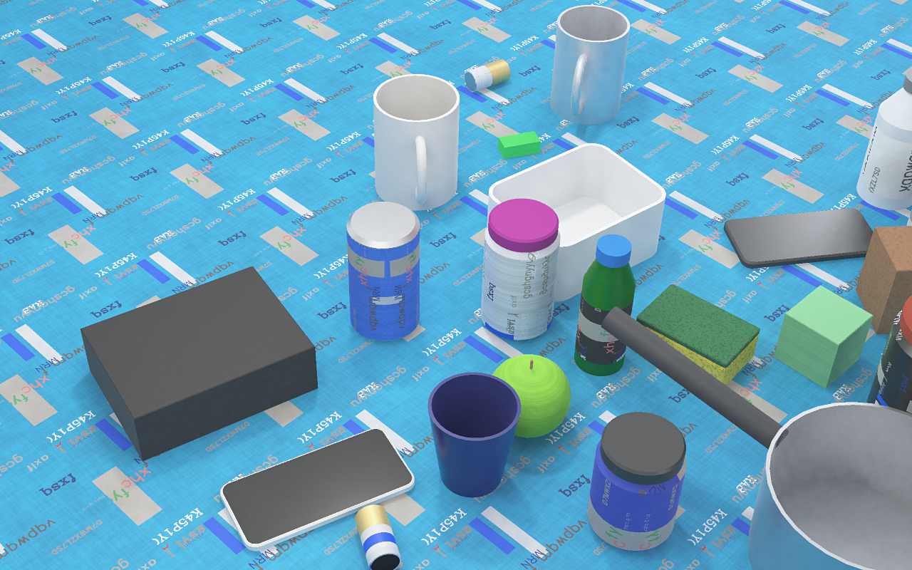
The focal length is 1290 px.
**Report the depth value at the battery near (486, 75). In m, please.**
about 1.53 m

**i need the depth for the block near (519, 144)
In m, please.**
about 1.43 m

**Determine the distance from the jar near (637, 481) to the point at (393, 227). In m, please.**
about 0.33 m

